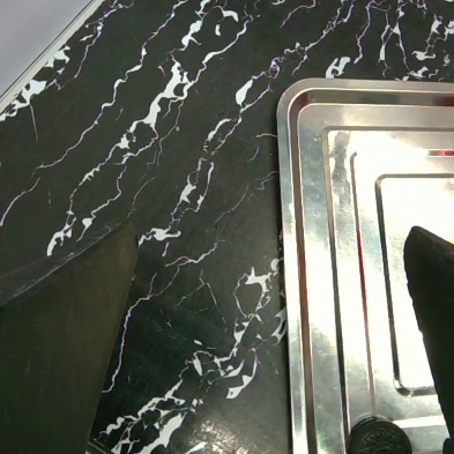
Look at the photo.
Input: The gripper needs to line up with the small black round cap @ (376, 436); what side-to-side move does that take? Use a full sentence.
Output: Seen from the wrist camera, the small black round cap @ (376, 436) is offset from the fingertips by 76 millimeters to the right.
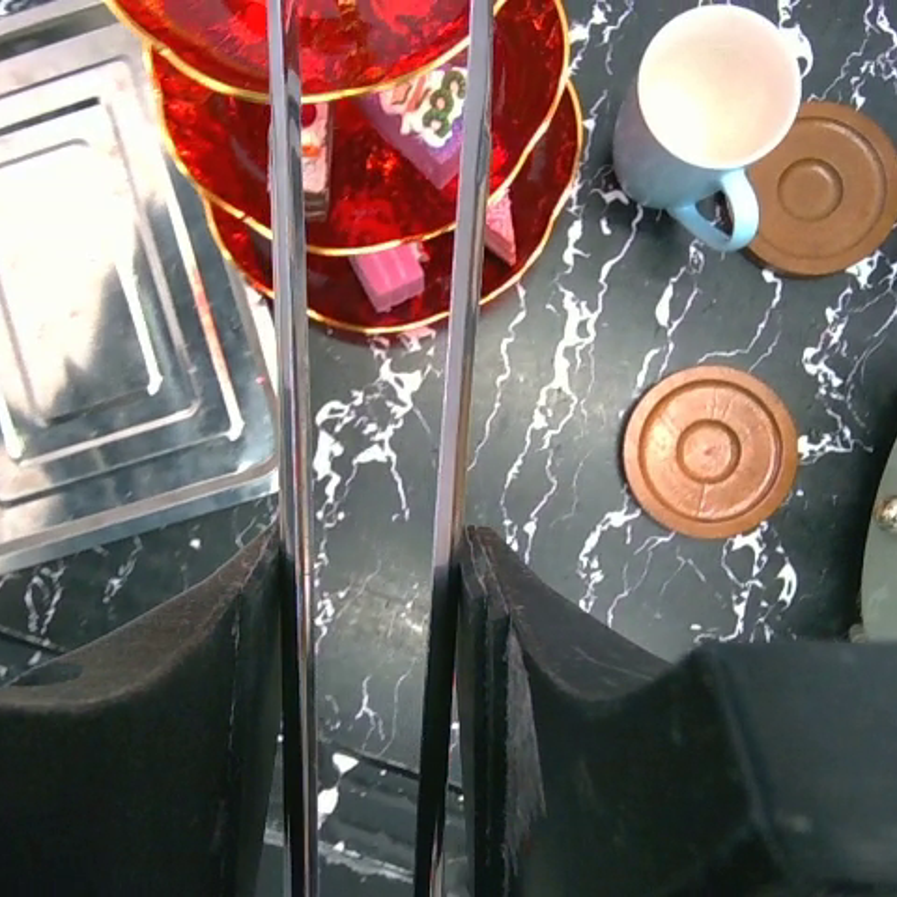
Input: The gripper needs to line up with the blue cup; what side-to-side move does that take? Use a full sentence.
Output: Seen from the wrist camera, the blue cup is offset from the fingertips by 170 millimeters to the right.
